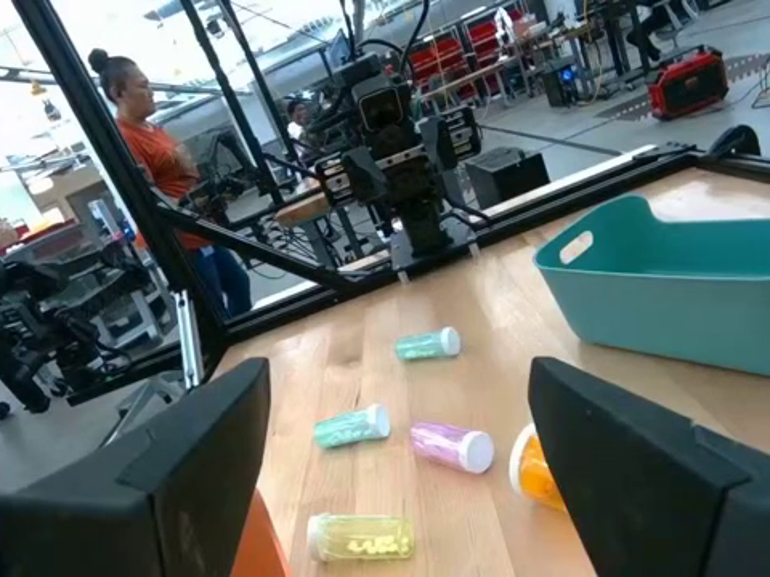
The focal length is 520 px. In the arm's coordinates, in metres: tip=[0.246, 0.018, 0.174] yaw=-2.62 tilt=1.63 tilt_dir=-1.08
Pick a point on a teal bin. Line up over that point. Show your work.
Teal bin: pixel (741, 295)
Where the gripper would land: below the image
Offset right in the image ≈ 0.175 m
Offset up in the image ≈ 0.182 m
Image right, in the arm's axes = (cos(yaw), sin(yaw)) = (cos(-2.62), sin(-2.62)) = (-0.867, -0.498)
Image up, in the arm's axes = (-sin(yaw), cos(yaw)) = (0.498, -0.867)
Move = offset right × image right + offset up × image up = 0.175 × (-0.867, -0.498) + 0.182 × (0.498, -0.867) = (-0.061, -0.245) m
Target = tip + move = (0.246, 0.018) + (-0.061, -0.245) = (0.185, -0.227) m
Length of the move = √((-0.061)² + (-0.245)²) = 0.252 m
Lined up to begin with (within 0.02 m)? 0.252 ≥ 0.02, so no
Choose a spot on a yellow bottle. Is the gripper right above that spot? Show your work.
Yellow bottle: pixel (347, 536)
Where the gripper would land: below the image
Offset right in the image ≈ -0.096 m
Offset up in the image ≈ 0.170 m
Image right, in the arm's axes = (cos(yaw), sin(yaw)) = (cos(-2.62), sin(-2.62)) = (-0.867, -0.498)
Image up, in the arm's axes = (-sin(yaw), cos(yaw)) = (0.498, -0.867)
Move = offset right × image right + offset up × image up = -0.096 × (-0.867, -0.498) + 0.170 × (0.498, -0.867) = (0.168, -0.100) m
Target = tip + move = (0.246, 0.018) + (0.168, -0.100) = (0.414, -0.082) m
Length of the move = √(0.168² + (-0.100)²) = 0.196 m
Lined up (within 0.02 m)? 0.196 ≥ 0.02, so no
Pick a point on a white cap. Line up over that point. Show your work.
White cap: pixel (478, 446)
Where the gripper would land: below the image
Offset right in the image ≈ 0.002 m
Offset up in the image ≈ 0.197 m
Image right, in the arm's axes = (cos(yaw), sin(yaw)) = (cos(-2.62), sin(-2.62)) = (-0.867, -0.498)
Image up, in the arm's axes = (-sin(yaw), cos(yaw)) = (0.498, -0.867)
Move = offset right × image right + offset up × image up = 0.002 × (-0.867, -0.498) + 0.197 × (0.498, -0.867) = (0.096, -0.172) m
Target = tip + move = (0.246, 0.018) + (0.096, -0.172) = (0.342, -0.154) m
Length of the move = √(0.096² + (-0.172)²) = 0.197 m
Lined up to begin with (within 0.02 m)? 0.197 ≥ 0.02, so no
